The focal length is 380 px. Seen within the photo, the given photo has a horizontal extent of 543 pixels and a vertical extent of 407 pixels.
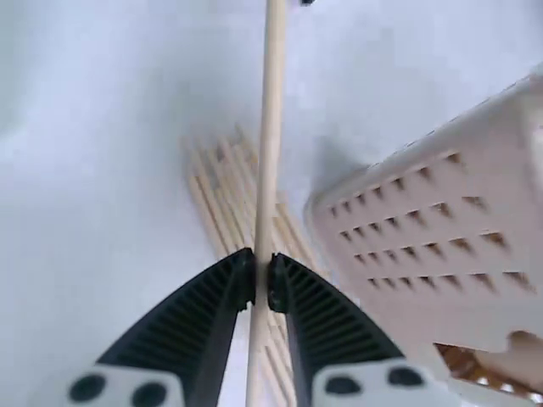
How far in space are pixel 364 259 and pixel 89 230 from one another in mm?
155

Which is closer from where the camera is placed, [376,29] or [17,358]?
[17,358]

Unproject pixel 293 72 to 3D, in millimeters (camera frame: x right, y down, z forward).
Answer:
(10, -89, 259)

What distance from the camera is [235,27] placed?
250 millimetres

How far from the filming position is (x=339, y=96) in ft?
0.880

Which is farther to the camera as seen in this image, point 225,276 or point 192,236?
point 192,236

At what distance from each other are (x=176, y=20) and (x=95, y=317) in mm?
180

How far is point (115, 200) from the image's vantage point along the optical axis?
0.697ft

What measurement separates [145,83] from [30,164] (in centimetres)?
7.6

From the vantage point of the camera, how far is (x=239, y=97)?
24.4 cm

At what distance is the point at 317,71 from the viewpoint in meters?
0.265

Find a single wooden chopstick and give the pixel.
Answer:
(273, 127)

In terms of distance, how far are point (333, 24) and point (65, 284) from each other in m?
0.239

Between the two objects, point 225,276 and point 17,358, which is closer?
point 225,276

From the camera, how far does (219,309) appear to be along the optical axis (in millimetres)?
104

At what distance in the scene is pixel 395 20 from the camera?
29.5cm

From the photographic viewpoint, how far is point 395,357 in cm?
8.5

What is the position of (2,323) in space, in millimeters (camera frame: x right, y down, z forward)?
(-136, 59, 187)
